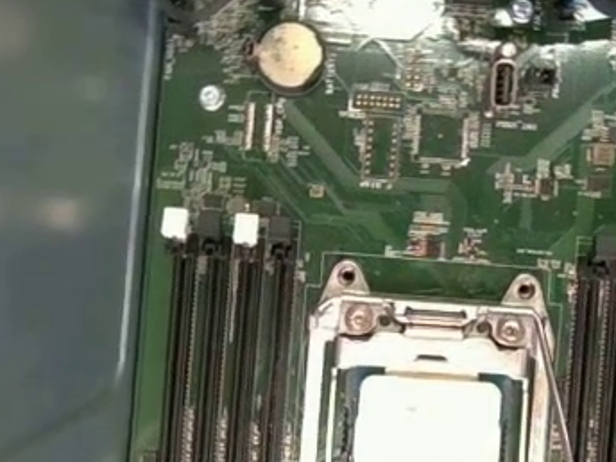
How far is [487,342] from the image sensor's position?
21.0cm

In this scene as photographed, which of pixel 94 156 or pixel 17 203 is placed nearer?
pixel 17 203

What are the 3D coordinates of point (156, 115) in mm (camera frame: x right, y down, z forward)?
(-47, -36, 230)

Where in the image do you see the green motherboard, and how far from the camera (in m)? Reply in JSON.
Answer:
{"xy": [416, 147], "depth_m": 0.220}

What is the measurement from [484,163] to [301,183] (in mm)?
57

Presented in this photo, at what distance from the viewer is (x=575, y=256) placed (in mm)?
214

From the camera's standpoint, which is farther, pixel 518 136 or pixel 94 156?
pixel 518 136

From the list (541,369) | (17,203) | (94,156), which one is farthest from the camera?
(541,369)

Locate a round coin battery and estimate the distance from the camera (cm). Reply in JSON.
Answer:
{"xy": [292, 56], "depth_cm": 21.8}

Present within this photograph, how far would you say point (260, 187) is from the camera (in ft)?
0.736

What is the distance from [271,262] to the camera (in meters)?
0.220

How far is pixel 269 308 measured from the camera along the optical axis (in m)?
0.222

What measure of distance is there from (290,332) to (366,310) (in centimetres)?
2.5

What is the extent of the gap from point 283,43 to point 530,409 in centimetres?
13.5

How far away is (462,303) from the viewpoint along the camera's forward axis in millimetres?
213

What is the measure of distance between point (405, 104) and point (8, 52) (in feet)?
0.384

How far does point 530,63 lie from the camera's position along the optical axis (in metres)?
0.215

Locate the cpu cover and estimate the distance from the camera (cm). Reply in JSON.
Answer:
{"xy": [434, 325], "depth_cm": 21.2}

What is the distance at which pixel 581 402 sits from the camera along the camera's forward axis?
21.0cm

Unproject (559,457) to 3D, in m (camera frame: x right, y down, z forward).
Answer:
(0.078, 0.070, 0.212)
